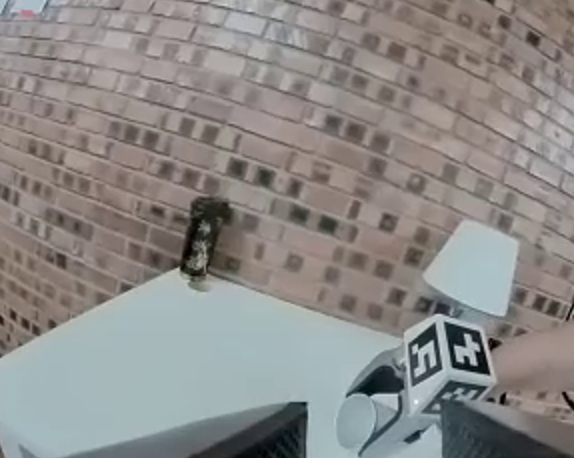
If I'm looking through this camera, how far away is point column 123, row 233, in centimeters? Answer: 89.6 centimeters
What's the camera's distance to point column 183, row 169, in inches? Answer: 33.3 inches
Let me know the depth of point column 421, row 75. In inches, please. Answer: 28.2 inches
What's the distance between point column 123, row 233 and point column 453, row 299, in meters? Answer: 0.912 meters
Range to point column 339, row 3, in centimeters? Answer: 74.0 centimeters
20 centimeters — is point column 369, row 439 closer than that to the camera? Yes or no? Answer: no
